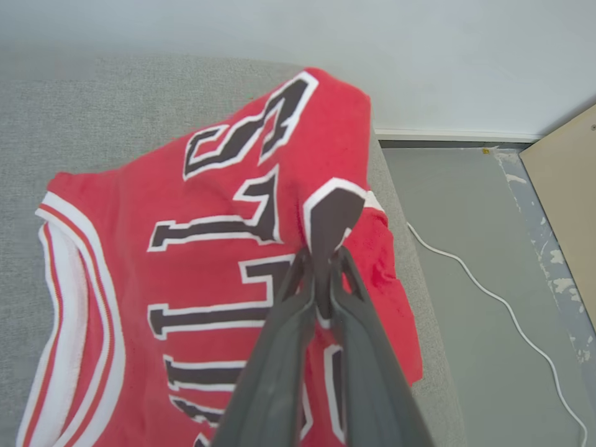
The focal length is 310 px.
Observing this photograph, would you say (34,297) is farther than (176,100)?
No

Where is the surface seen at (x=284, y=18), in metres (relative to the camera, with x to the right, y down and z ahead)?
(-0.017, -0.277, 0.434)

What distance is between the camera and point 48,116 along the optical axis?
258mm

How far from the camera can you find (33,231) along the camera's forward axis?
217 millimetres

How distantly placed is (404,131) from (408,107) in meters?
0.074

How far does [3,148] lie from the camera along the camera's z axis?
0.776 feet

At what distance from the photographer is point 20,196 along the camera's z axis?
225 millimetres

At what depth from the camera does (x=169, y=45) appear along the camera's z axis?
44.3 cm

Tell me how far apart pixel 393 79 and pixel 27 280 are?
0.564 meters

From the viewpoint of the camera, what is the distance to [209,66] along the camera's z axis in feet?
1.099

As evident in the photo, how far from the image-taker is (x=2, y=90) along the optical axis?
0.259m

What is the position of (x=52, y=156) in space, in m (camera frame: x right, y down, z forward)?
(-0.179, -0.048, 0.243)

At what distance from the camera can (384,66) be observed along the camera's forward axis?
520 millimetres

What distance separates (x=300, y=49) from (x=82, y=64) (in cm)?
29.2

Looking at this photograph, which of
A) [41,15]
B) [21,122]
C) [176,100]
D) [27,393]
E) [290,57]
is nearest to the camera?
[27,393]

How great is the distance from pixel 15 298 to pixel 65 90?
0.570ft

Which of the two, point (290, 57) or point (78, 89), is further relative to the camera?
point (290, 57)

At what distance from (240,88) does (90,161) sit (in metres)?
0.158

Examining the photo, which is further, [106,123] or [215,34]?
[215,34]

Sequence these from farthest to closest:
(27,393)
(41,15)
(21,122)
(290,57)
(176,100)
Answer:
(290,57), (41,15), (176,100), (21,122), (27,393)

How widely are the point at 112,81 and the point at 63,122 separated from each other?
5.9cm

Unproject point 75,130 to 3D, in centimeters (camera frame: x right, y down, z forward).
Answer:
(-17.2, -7.2, 25.8)

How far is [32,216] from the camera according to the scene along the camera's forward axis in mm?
221
